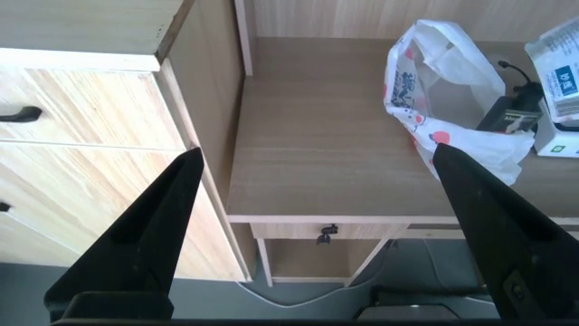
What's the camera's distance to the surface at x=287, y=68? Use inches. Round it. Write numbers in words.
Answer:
twenty-seven inches
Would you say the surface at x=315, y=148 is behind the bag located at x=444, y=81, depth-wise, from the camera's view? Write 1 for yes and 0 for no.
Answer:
0
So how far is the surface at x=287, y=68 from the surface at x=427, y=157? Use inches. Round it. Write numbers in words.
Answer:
fourteen inches
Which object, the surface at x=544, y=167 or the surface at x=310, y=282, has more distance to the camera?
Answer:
the surface at x=310, y=282
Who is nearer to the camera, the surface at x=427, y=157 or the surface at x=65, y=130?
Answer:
the surface at x=65, y=130
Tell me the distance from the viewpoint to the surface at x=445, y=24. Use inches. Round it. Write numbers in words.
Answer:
twenty inches
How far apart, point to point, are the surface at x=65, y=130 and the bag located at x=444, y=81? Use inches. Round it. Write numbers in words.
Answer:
twenty-seven inches
